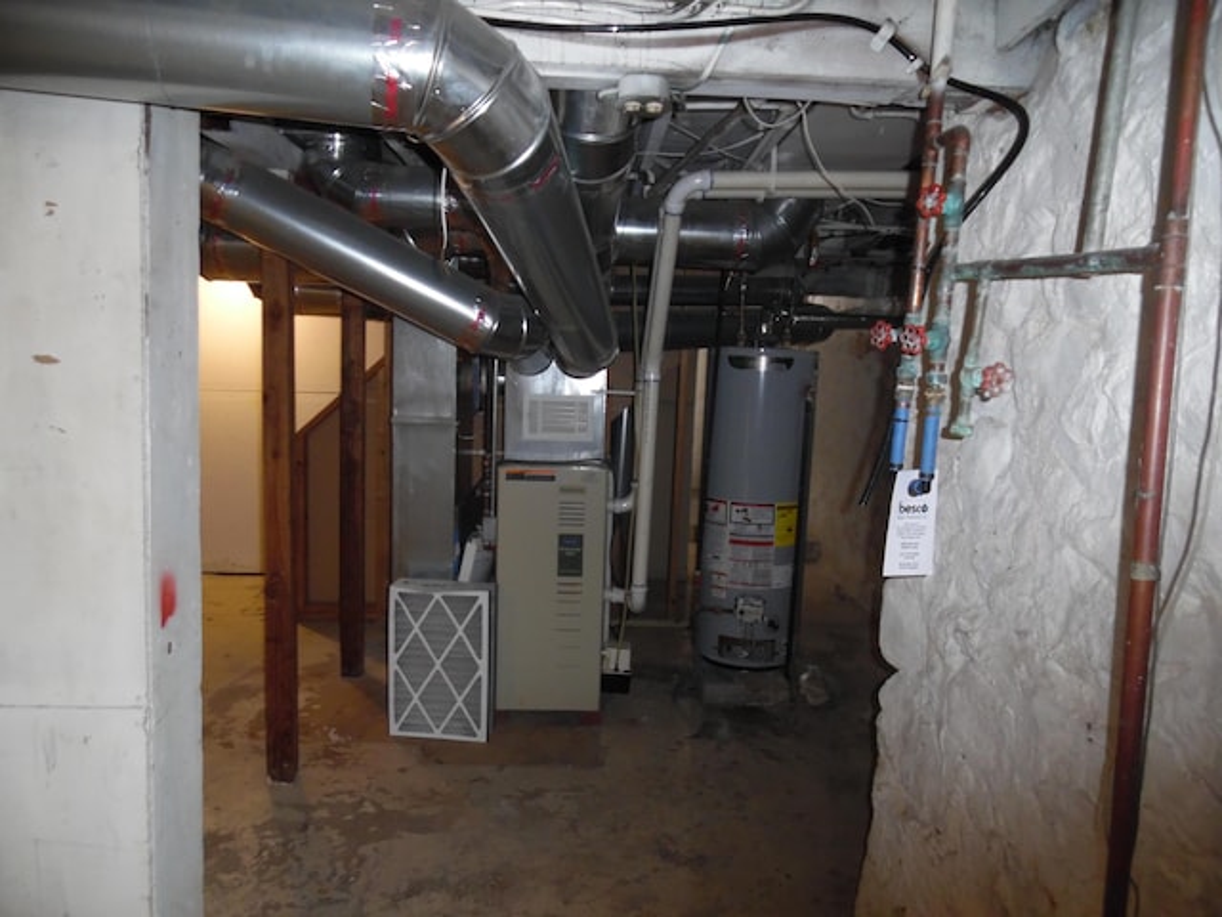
Find which of the point at [100, 312] and the point at [716, 524] lies farther from the camera.
[A] the point at [100, 312]
[B] the point at [716, 524]
Answer: [B]
Find which of the point at [1072, 312] and the air filter lies farther from the camera.
[A] the point at [1072, 312]
[B] the air filter
Answer: [B]
Guess how far the point at [96, 463] is from the lens.
[A] 0.8 m
[B] 0.6 m
[C] 1.1 m
[D] 1.6 m
Answer: [D]
